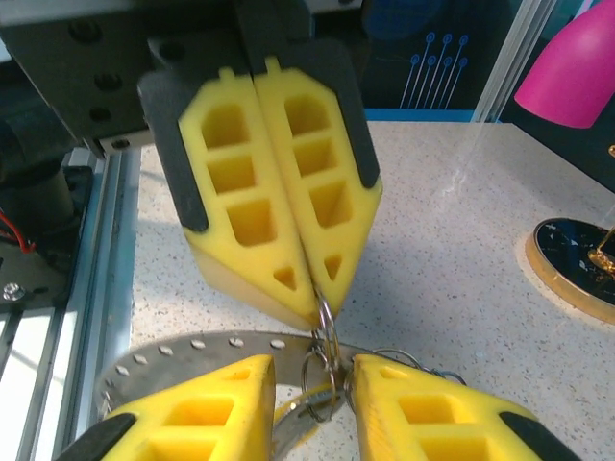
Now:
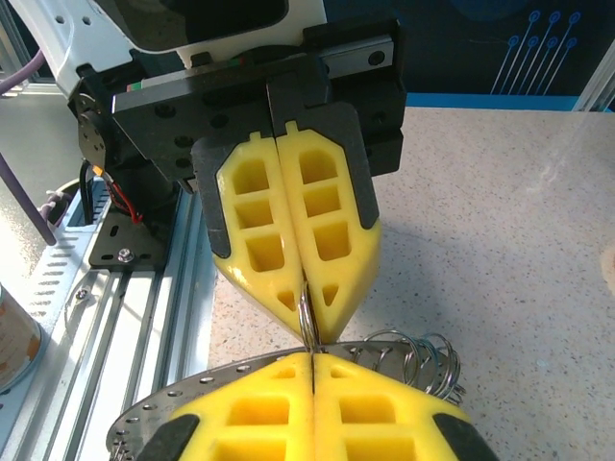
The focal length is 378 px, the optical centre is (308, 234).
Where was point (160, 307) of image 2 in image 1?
[63, 349]
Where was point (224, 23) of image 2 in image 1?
moved
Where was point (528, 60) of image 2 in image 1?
[429, 76]
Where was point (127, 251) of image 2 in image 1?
[15, 286]
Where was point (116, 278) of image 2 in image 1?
[2, 320]
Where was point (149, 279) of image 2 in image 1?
[46, 318]
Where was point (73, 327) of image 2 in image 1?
out of view
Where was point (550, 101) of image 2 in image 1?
[451, 114]
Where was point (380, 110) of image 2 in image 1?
moved
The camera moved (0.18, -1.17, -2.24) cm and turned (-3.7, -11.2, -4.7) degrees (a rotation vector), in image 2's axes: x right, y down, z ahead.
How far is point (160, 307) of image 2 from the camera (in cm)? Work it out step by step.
Same point in image 1: (63, 349)
Lens distortion: small
With the camera's turn undone = (63, 349) rotated by (3.7, 11.2, 4.7) degrees = (153, 298)
Parallax in y = 298 − 307 = -9 px, too small to triangulate
Depth by eye ≈ 33.2 cm
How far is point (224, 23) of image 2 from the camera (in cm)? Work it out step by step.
Same point in image 1: it moved, so can't triangulate
Depth by eye ≈ 10.1 cm
